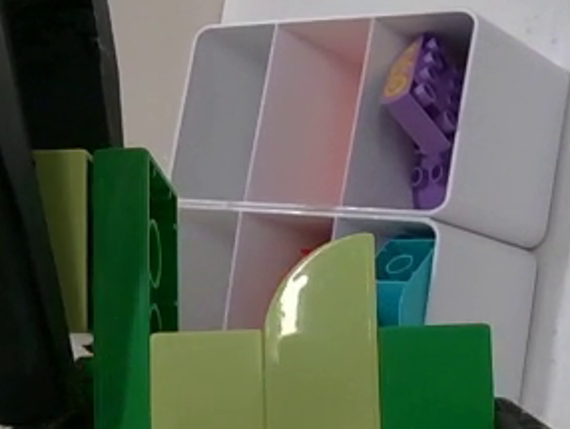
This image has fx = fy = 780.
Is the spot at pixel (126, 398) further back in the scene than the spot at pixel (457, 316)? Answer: no
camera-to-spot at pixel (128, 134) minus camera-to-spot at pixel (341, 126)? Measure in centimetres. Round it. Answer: 25 cm
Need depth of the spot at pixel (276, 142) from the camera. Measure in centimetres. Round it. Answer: 41 cm
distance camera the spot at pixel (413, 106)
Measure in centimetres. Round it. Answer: 34 cm
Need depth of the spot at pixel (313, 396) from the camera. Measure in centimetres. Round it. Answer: 12 cm
